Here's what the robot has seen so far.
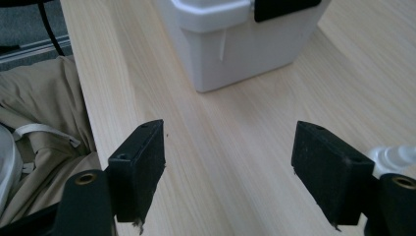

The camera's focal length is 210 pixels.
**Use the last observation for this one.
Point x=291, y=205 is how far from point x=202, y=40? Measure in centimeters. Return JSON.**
{"result_cm": 19}

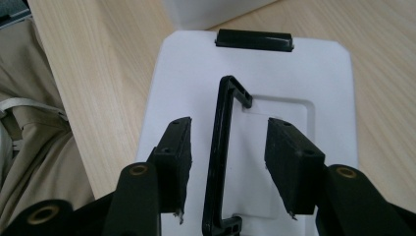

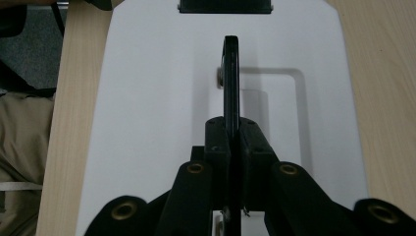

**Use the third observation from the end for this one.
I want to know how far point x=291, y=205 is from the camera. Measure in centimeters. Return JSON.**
{"result_cm": 23}

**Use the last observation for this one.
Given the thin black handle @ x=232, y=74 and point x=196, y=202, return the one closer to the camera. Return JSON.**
{"result": "point x=196, y=202"}

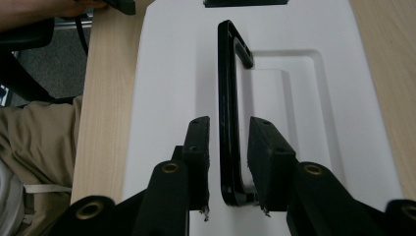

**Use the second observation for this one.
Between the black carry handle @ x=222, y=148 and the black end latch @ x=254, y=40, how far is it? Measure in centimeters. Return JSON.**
{"result_cm": 11}

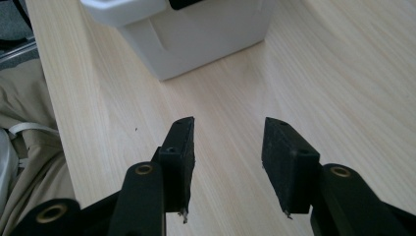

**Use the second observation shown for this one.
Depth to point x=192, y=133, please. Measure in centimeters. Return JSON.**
{"result_cm": 18}

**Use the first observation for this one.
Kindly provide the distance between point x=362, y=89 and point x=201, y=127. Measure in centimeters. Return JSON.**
{"result_cm": 23}

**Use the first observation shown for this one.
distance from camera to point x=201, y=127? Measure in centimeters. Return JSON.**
{"result_cm": 26}

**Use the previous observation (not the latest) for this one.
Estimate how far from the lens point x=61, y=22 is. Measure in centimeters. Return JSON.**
{"result_cm": 120}

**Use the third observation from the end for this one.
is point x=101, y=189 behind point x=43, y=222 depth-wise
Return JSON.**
{"result": false}

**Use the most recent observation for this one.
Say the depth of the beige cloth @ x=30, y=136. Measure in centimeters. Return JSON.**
{"result_cm": 35}

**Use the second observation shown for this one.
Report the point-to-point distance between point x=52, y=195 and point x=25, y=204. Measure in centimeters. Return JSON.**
{"result_cm": 3}

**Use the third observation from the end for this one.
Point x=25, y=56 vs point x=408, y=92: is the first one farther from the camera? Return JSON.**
{"result": true}

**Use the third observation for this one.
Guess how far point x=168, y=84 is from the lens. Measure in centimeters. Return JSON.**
{"result_cm": 16}

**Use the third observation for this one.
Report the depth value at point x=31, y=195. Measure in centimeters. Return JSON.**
{"result_cm": 35}

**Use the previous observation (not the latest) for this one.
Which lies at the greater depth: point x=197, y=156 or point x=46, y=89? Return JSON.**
{"result": "point x=46, y=89"}

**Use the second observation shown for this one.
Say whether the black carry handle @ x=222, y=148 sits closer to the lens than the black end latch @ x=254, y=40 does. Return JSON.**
{"result": true}

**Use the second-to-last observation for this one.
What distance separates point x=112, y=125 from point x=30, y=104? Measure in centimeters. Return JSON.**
{"result_cm": 24}

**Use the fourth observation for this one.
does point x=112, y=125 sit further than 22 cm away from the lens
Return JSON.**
{"result": true}

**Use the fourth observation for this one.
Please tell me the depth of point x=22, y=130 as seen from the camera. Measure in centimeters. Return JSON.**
{"result_cm": 37}

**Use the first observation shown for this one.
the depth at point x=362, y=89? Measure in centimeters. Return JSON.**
{"result_cm": 30}

